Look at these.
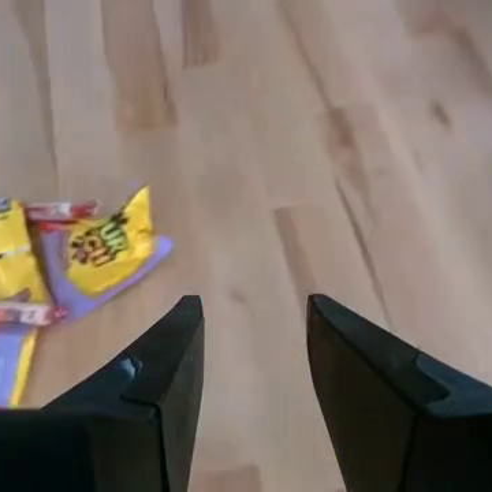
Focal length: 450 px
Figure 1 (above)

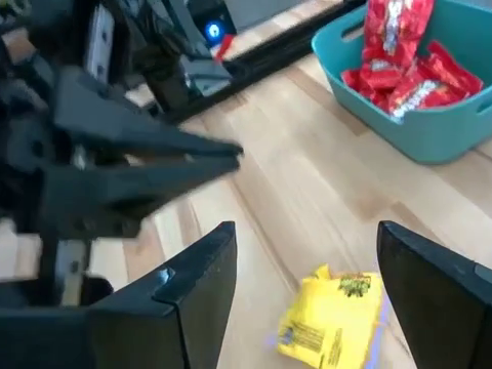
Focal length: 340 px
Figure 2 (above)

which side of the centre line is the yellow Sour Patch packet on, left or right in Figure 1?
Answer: Left
